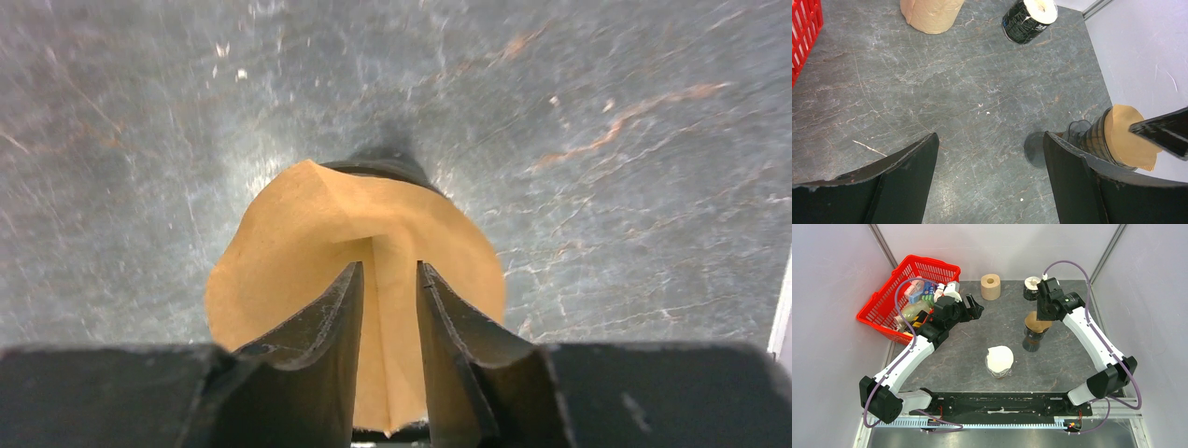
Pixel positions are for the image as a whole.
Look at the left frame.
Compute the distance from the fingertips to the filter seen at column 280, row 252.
roughly 4.6 cm
